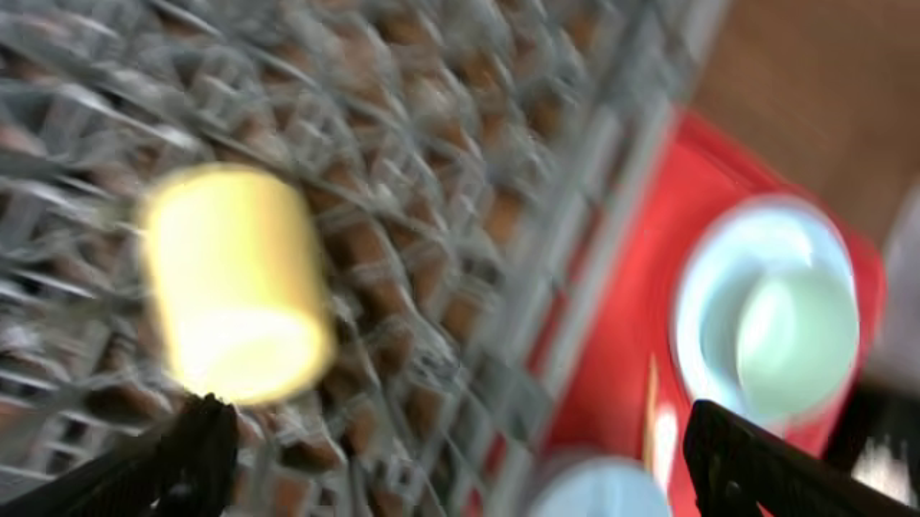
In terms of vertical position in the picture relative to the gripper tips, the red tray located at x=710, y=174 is further up.
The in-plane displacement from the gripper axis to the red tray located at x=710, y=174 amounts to 19.6 cm right and 2.7 cm down.
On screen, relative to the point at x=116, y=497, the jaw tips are higher.
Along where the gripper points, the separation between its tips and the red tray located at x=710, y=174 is 28.6 cm.
